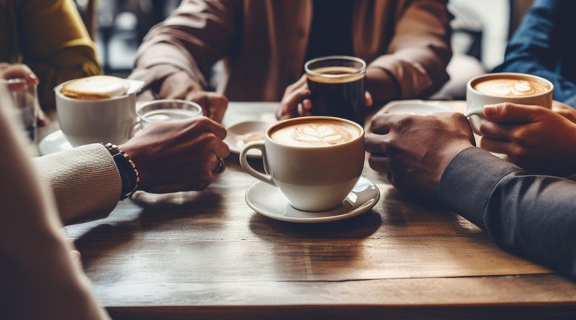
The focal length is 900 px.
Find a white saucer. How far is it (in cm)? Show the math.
Position in the image: (286, 213)
Endpoints: (248, 204), (376, 201)
Size in pixels = sqrt((376 - 248)**2 + (204 - 201)**2) = 128 px
Physical size ~ 14.5 cm
Depth = focal length * physical size / size in pixels = 900 * 14.5 / 128 = 102.0 cm
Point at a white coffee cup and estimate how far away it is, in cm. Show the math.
Position in the image: (310, 167)
Endpoints: (240, 160), (361, 171)
Size in pixels = sqrt((361 - 240)**2 + (171 - 160)**2) = 121 px
Physical size ~ 13.1 cm
Depth = focal length * physical size / size in pixels = 900 * 13.1 / 121 = 97.4 cm
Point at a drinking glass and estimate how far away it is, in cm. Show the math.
Position in the image: (337, 87)
Endpoints: (322, 57), (361, 125)
Size in pixels = sqrt((361 - 322)**2 + (125 - 57)**2) = 78 px
Physical size ~ 10.8 cm
Depth = focal length * physical size / size in pixels = 900 * 10.8 / 78 = 124.6 cm
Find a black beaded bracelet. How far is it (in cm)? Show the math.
Position in the image: (124, 170)
Endpoints: (114, 144), (133, 193)
Size in pixels = sqrt((133 - 114)**2 + (193 - 144)**2) = 53 px
Physical size ~ 6.0 cm
Depth = focal length * physical size / size in pixels = 900 * 6.0 / 53 = 101.9 cm
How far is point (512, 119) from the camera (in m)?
1.03
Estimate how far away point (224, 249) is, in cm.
93.4
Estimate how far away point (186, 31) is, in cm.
163.5
